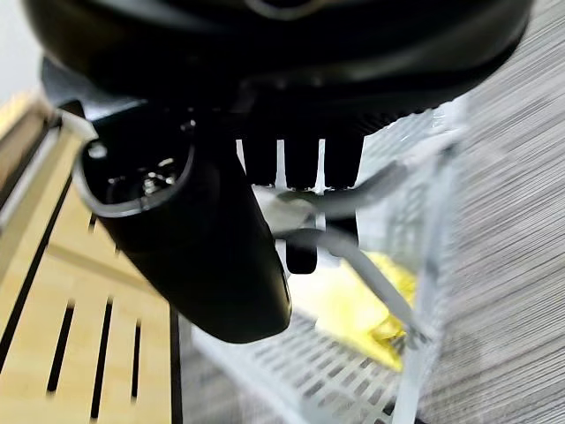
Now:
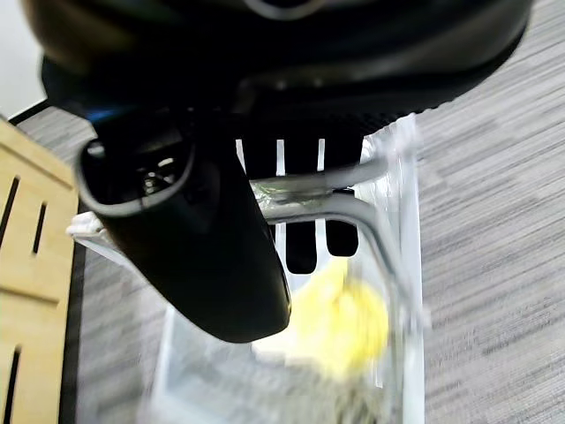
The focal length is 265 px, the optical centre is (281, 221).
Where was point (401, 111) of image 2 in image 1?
on the gripper
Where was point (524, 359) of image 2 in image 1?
out of view
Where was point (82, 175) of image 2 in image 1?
on the gripper
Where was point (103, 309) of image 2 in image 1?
hidden
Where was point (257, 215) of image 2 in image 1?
on the gripper
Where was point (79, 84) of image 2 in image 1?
on the gripper
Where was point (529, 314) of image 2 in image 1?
out of view
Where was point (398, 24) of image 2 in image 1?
on the gripper
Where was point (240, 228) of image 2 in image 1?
on the gripper
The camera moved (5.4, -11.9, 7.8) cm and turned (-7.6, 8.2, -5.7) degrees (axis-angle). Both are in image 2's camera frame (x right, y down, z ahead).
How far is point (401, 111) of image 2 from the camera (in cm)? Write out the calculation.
Match in image 1: it moves with the camera, so can't triangulate
Depth by eye ≈ 6.6 cm
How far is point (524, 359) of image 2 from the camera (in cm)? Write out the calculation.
Match in image 1: out of view, so can't triangulate
Depth by eye ≈ 47.9 cm
